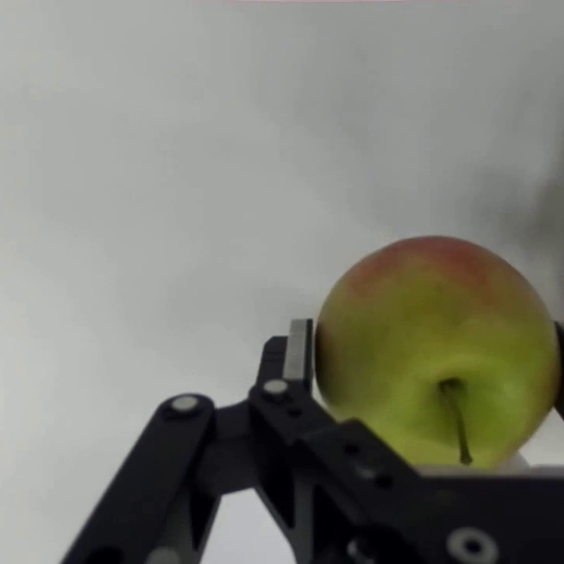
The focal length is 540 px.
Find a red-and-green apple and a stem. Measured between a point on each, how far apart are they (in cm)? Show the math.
Red-and-green apple: at (439, 347), depth: about 13.3 cm
Stem: at (450, 385), depth: about 14.0 cm
Offset across the image: about 1.1 cm
Depth offset = 14.0 - 13.3 = 0.7 cm
Straight-line distance = sqrt(offset across the image^2 + depth offset^2) = sqrt(1.1^2 + 0.7^2) = 1.3 cm
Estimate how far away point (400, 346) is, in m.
0.135
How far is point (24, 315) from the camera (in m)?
0.233
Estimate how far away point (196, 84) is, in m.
0.201
